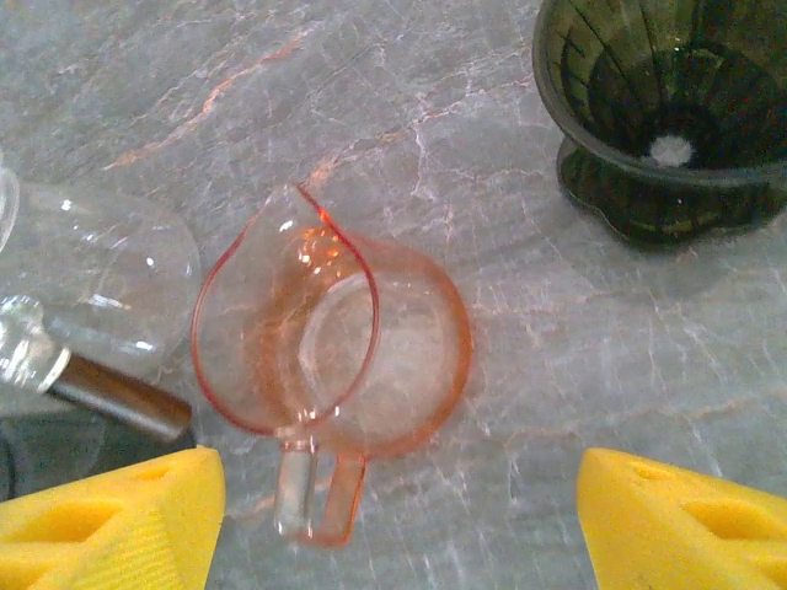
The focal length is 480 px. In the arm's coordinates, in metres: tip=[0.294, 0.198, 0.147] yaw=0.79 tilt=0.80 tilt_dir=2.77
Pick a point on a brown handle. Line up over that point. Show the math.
Brown handle: at (89, 384)
Where the gripper would land: (512, 444)
Error right in the picture ≈ -0.163 m
Error up in the picture ≈ 0.024 m
Picture right, in the arm's axes = (cos(yaw), sin(yaw)) = (cos(0.79), sin(0.79)) = (0.704, 0.710)
Picture up, in the arm's axes = (-sin(yaw), cos(yaw)) = (-0.710, 0.704)
Move = error right × picture right + error up × picture up = -0.163 × (0.704, 0.710) + 0.024 × (-0.710, 0.704) = (-0.132, -0.099) m
Goal = tip + move = (0.294, 0.198) + (-0.132, -0.099) = (0.162, 0.099) m
Length of the move = √((-0.132)² + (-0.099)²) = 0.165 m
Lined up to begin with (within 0.02 m)? 0.165 ≥ 0.02, so no
